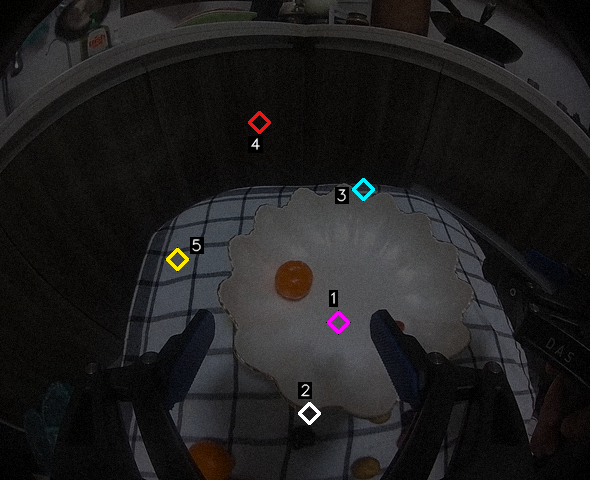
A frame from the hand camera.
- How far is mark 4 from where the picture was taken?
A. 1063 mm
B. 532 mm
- B
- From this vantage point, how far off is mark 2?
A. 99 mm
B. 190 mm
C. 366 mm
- B
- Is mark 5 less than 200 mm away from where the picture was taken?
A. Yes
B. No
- B
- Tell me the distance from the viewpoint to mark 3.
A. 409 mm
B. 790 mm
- A
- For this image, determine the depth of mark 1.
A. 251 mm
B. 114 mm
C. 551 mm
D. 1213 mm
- A
